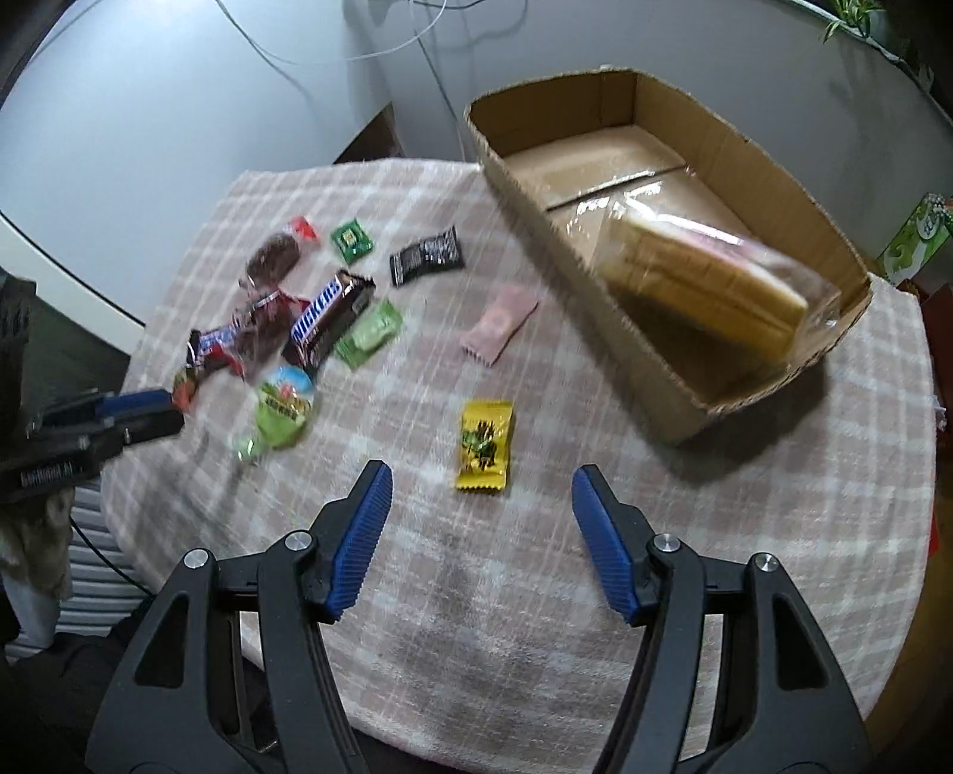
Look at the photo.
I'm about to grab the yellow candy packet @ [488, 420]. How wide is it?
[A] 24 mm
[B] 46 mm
A
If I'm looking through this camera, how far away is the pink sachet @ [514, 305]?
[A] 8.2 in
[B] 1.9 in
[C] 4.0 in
A
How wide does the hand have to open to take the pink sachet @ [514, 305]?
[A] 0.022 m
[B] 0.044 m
A
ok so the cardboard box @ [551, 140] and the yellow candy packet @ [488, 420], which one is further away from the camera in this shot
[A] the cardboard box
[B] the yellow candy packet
A
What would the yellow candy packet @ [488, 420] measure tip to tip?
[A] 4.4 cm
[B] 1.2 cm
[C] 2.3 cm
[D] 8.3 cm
A
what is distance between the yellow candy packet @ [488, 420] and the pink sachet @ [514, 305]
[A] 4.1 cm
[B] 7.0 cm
B
